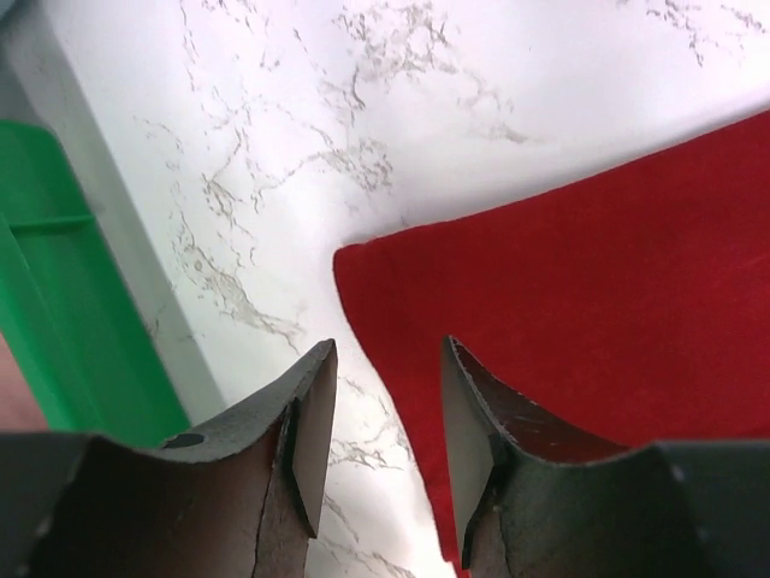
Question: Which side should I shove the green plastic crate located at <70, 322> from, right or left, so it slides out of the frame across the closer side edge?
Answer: right

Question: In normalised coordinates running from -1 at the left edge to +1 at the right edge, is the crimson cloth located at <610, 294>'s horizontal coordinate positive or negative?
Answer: positive

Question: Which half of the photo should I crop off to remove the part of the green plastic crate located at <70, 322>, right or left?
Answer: left

